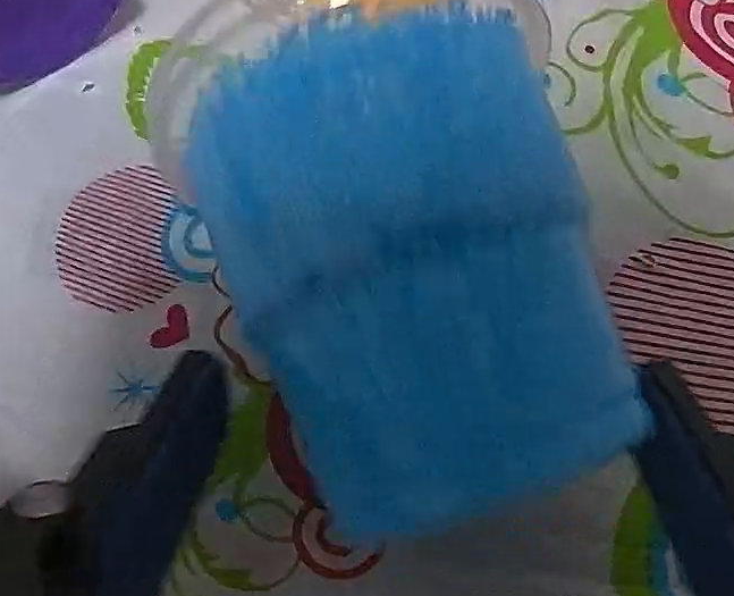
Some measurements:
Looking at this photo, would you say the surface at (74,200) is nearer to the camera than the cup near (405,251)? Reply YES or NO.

NO

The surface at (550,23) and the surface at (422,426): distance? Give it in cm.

14.9

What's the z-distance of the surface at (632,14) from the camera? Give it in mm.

201

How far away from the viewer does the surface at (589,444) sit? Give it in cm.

9.0

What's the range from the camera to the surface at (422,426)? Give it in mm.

90

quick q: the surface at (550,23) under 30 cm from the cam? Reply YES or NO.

YES

